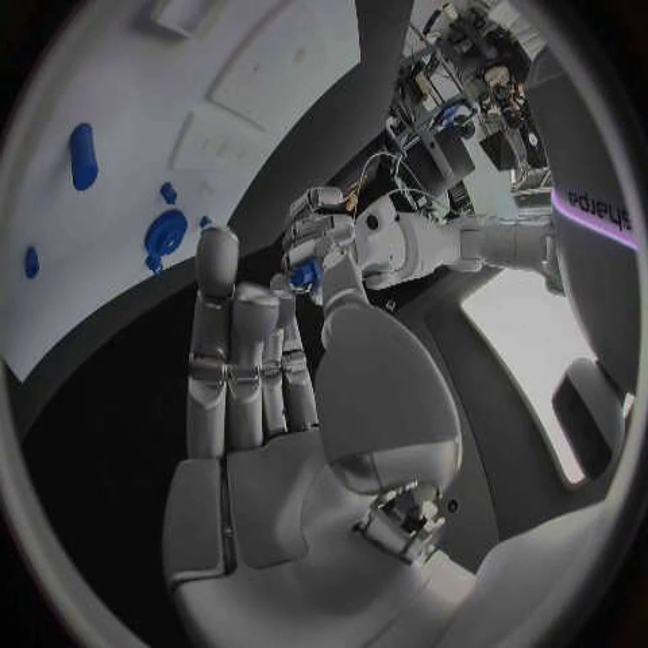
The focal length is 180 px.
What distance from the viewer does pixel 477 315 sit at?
1.57 meters

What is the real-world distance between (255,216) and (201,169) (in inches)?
10.55

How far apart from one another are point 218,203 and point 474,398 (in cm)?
195.8

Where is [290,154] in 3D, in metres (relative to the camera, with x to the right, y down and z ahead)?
(-0.051, -0.253, 0.283)

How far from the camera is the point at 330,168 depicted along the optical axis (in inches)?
19.40

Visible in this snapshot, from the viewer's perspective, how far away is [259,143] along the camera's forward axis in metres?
0.19

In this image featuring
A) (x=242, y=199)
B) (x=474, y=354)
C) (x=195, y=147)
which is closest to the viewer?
(x=195, y=147)

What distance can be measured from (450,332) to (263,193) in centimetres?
223.7

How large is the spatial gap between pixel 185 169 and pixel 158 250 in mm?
89

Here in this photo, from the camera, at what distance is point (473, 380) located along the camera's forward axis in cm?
130.7

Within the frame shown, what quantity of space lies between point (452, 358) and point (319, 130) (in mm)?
2040

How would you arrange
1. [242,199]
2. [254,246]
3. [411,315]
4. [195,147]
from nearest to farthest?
[195,147] < [242,199] < [254,246] < [411,315]

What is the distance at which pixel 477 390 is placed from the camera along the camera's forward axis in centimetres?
122.4

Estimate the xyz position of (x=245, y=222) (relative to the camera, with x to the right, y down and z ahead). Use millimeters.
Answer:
(-172, -191, 383)

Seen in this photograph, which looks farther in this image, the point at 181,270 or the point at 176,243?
the point at 181,270

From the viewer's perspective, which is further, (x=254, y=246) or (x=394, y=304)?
(x=394, y=304)

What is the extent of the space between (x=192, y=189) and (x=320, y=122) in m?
0.24

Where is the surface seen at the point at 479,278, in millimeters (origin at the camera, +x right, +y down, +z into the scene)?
(2169, -474, 1829)

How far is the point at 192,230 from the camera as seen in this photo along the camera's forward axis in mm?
229

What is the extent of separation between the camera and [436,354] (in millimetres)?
1794

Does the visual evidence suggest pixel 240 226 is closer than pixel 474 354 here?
Yes

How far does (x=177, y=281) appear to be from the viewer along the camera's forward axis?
1.016 ft

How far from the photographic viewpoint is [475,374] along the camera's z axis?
130.9 centimetres
